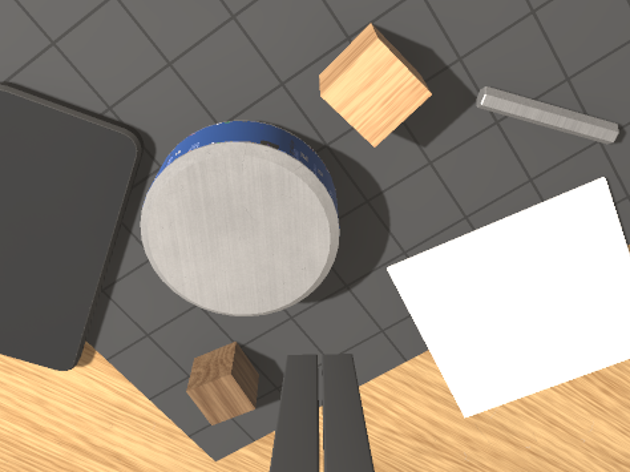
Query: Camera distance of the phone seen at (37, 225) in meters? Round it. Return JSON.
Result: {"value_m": 0.30}
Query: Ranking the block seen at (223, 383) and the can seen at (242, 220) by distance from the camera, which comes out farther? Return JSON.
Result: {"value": "block"}
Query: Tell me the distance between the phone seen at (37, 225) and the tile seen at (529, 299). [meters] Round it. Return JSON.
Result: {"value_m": 0.24}
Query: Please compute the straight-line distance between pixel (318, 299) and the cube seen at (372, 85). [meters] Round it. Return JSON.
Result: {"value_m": 0.13}
